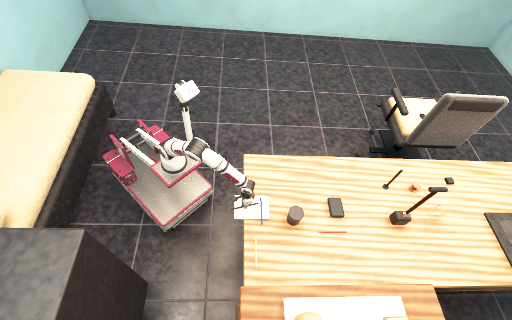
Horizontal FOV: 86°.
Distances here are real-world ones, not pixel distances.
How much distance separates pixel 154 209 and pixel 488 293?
2882mm

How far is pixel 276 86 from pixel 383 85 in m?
1.49

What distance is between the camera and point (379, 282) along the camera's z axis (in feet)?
5.18

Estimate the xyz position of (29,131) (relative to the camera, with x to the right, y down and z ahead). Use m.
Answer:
(-1.799, -0.226, 2.194)

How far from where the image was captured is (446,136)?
2.27m

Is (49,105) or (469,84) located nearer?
(49,105)

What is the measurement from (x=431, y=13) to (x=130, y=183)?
4689mm

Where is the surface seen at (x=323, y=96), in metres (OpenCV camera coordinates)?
(0.865, -0.814, 3.540)

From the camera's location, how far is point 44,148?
2119mm

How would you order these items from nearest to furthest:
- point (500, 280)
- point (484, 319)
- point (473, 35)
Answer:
point (500, 280) < point (484, 319) < point (473, 35)

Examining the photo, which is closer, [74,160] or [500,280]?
[500,280]

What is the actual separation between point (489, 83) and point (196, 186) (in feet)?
14.59

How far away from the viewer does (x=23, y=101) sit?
2360mm

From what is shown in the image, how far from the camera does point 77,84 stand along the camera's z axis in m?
2.53

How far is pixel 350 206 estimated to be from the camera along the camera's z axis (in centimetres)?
183.6

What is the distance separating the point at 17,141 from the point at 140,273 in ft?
4.58

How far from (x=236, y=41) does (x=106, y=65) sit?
5.845 ft

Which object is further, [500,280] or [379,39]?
[379,39]

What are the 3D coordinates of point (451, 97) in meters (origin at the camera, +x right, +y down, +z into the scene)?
(1.370, -0.438, 1.936)

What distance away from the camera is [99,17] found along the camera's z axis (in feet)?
13.12

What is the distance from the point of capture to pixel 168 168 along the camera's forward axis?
5.747 feet

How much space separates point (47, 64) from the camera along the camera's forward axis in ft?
10.31

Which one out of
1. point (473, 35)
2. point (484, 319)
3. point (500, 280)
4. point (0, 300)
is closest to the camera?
point (0, 300)
